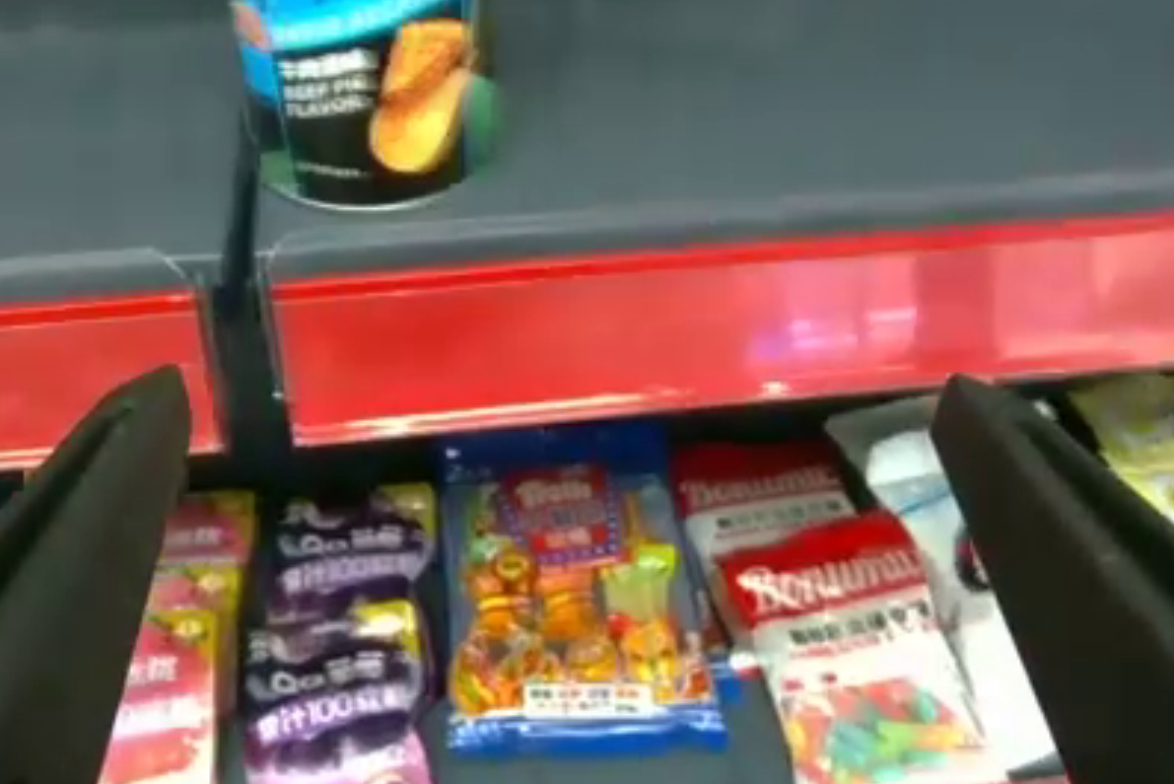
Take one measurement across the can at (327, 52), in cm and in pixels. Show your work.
Real span: about 5.6 cm
Edge pixels: (240, 54), (486, 49)
Apparent span = sqrt((486 - 240)^2 + (54 - 49)^2) = 246 px
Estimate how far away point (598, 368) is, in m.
0.237
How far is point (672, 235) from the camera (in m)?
0.231
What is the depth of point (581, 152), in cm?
25.3
